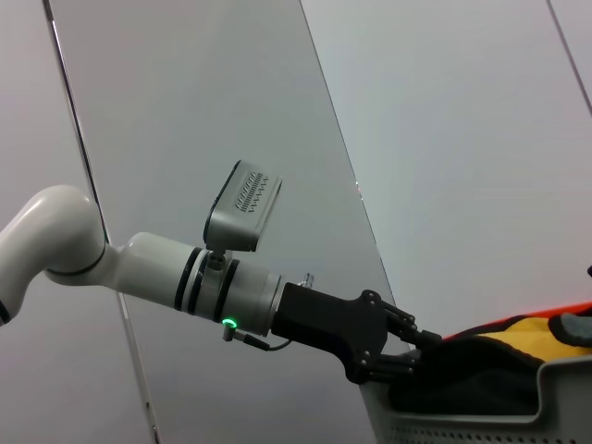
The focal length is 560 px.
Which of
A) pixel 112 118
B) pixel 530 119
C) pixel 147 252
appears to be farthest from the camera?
pixel 112 118

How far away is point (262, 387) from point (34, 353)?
289mm

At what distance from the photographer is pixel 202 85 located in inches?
34.44

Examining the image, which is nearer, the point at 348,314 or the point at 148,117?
the point at 348,314

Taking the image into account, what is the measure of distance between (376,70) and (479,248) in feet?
1.016

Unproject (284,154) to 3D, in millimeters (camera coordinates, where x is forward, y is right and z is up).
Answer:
(886, -28, 110)

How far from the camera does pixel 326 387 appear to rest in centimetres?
78.9

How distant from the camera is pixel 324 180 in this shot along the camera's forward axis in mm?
893

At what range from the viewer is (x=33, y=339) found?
0.699m

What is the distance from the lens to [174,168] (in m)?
0.824

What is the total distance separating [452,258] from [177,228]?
0.385 metres

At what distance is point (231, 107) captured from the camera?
34.66 inches

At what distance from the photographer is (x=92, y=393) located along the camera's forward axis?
69.8 centimetres

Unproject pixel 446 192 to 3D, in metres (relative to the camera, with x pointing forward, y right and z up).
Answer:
(0.749, 0.192, 0.041)

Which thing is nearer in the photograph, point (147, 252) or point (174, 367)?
point (147, 252)

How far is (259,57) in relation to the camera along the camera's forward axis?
36.25 inches

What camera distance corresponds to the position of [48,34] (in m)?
0.823

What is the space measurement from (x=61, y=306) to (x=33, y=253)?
311 millimetres

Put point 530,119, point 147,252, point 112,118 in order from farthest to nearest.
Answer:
point 112,118 > point 530,119 > point 147,252

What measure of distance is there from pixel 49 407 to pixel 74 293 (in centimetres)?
14.0

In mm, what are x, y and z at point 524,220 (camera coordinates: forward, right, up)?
(654, 257, 3)

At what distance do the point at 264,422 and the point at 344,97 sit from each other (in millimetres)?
510

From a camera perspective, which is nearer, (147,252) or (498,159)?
(147,252)
